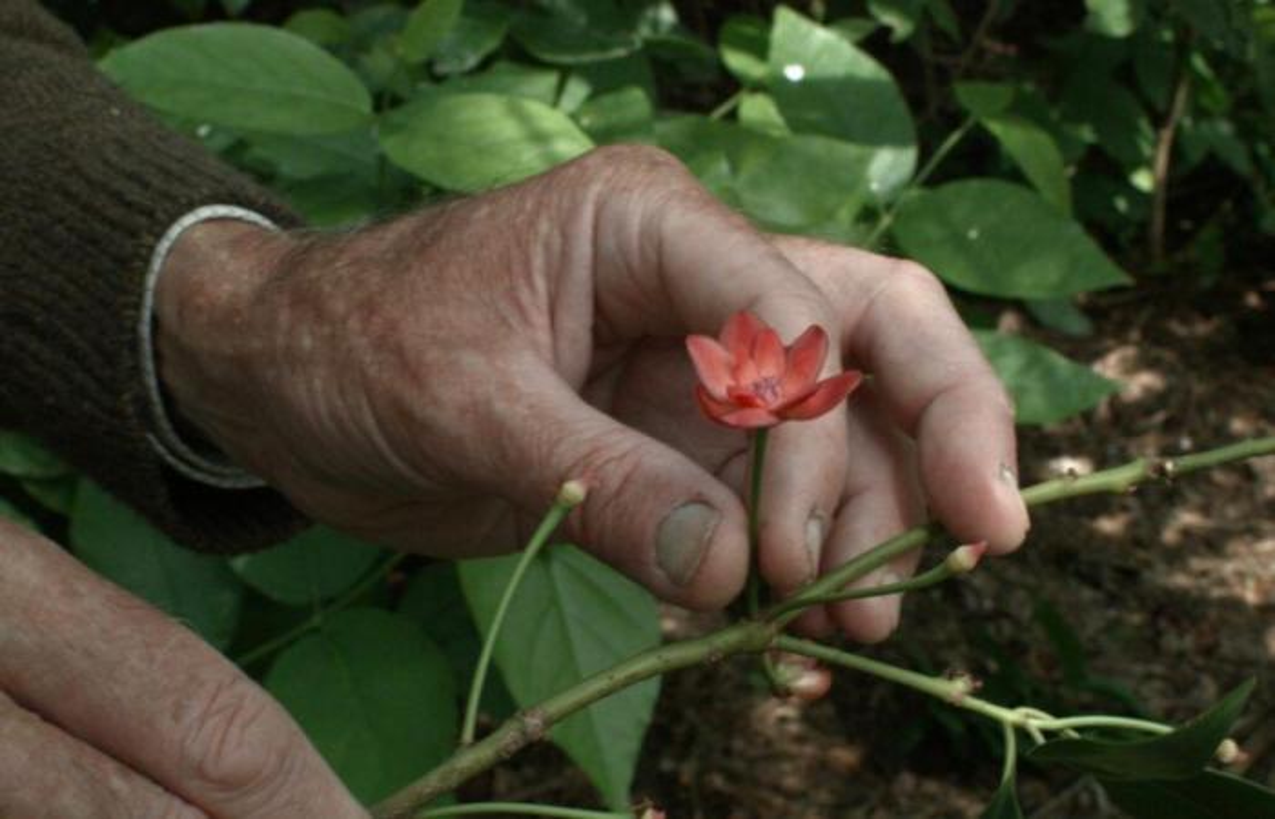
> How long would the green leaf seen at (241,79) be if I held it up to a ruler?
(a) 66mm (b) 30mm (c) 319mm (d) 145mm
(a) 66mm
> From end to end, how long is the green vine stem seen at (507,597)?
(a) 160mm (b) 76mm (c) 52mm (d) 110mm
(c) 52mm
